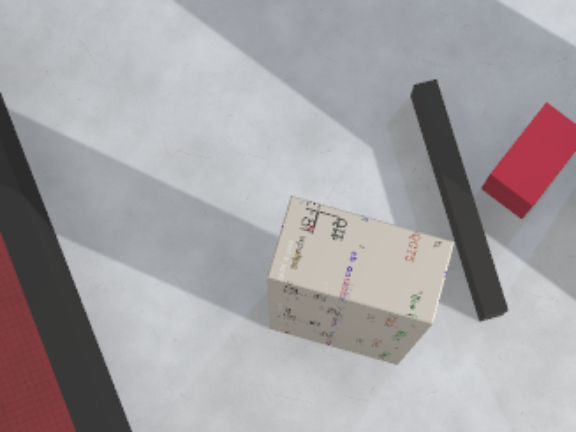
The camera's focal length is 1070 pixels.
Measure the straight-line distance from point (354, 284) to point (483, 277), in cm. 18.9 centimeters
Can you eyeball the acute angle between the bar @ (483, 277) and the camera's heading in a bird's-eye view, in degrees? 17°
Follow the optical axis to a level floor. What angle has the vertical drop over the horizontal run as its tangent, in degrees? 75°
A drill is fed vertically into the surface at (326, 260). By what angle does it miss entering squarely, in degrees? 0°
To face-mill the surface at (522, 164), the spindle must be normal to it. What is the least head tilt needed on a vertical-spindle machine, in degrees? 0°
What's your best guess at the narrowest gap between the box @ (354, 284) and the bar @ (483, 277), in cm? 4.1 centimeters
